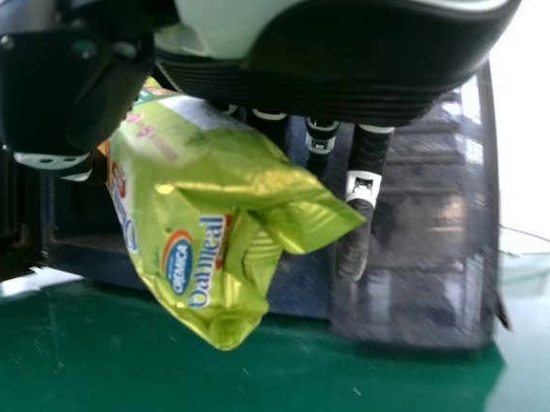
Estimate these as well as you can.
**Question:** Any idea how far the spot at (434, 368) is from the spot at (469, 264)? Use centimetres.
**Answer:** 6.1 cm

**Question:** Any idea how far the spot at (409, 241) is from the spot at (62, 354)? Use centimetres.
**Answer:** 20.8 cm

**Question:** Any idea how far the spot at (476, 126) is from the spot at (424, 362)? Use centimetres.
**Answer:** 13.4 cm

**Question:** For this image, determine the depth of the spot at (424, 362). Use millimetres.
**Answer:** 178 mm

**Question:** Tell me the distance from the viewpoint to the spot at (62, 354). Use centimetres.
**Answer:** 18.0 cm

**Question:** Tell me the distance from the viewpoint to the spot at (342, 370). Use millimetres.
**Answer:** 177 mm

